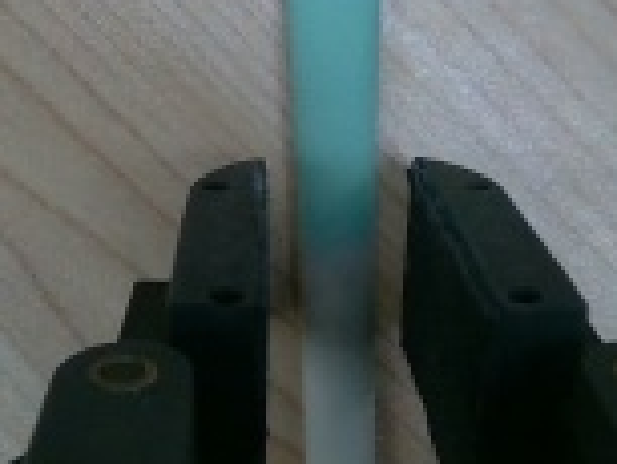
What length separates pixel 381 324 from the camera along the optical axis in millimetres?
100

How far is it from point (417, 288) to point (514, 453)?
0.067ft

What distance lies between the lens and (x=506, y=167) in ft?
0.38

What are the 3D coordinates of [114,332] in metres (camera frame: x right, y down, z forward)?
(-0.025, 0.013, 0.113)

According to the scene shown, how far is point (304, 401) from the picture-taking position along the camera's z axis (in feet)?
0.32

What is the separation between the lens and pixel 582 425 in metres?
0.07

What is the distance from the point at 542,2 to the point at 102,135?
2.31 inches

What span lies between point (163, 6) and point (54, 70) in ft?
0.05

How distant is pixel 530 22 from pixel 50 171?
64 mm

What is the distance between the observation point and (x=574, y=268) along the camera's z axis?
0.12 m

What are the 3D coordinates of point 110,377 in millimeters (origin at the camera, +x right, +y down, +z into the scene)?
(-16, 11, 70)

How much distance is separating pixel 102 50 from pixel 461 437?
64mm

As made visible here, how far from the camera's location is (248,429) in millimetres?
74

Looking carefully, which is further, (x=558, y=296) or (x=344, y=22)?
(x=344, y=22)

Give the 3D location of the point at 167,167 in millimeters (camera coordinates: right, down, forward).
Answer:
(-18, -8, 111)

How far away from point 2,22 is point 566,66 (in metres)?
0.07

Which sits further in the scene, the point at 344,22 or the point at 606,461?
the point at 344,22

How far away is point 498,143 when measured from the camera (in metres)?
0.11

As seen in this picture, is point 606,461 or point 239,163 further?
point 239,163

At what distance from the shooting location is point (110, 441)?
61 millimetres

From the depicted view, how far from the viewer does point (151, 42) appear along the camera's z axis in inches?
4.28
